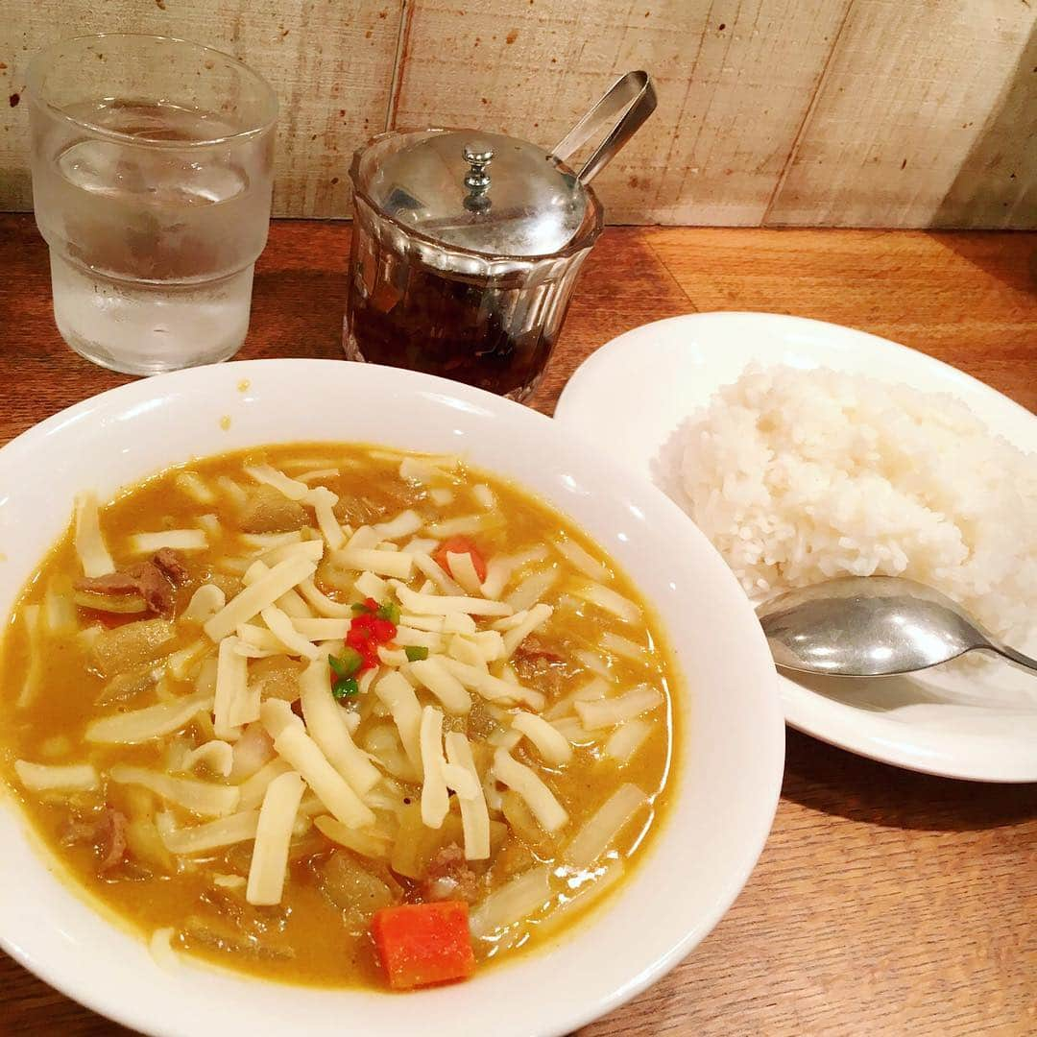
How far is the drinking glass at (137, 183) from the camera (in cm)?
45.3
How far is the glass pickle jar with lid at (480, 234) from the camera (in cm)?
45.8
